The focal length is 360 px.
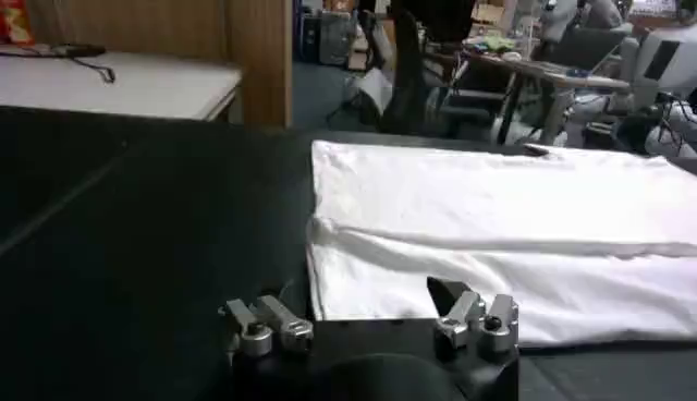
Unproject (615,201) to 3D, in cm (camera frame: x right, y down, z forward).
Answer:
(31.9, 0.0, 42.1)

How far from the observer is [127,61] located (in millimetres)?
993

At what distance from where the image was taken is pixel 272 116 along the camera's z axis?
1.07 m

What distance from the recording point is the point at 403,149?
523 millimetres

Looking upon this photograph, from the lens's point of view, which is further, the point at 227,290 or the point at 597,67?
the point at 597,67

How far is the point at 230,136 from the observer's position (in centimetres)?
51.2

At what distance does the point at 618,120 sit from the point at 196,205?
2229mm

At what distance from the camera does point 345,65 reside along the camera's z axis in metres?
5.87

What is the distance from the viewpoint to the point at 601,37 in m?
1.68

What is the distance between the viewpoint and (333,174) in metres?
0.43

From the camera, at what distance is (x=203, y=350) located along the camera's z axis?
209 millimetres

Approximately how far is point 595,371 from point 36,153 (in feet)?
1.85

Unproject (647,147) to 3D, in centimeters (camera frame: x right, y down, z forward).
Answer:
(150.4, -26.4, 177.9)

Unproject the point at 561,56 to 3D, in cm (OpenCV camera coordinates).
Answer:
(110.2, -73.9, 182.3)

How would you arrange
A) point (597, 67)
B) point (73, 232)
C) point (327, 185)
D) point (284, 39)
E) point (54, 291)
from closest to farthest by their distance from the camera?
point (54, 291)
point (73, 232)
point (327, 185)
point (284, 39)
point (597, 67)

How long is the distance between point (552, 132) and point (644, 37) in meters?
0.63

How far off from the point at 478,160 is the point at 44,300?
474mm

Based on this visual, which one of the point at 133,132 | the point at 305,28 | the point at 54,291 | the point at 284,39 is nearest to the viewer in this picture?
the point at 54,291

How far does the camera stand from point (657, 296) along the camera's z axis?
27.6 centimetres

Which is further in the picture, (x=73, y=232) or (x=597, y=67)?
(x=597, y=67)

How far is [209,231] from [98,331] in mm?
115

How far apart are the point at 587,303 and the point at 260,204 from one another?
29.3cm

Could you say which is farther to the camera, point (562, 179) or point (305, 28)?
point (305, 28)
